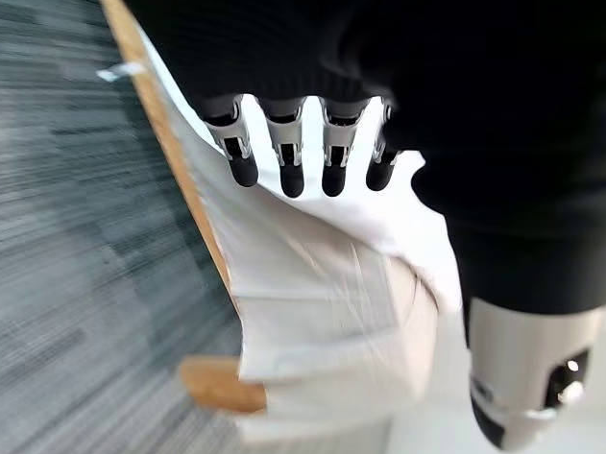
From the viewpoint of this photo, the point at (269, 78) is 75mm away.
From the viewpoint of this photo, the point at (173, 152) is 462mm away.
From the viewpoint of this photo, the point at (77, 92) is 618mm away.
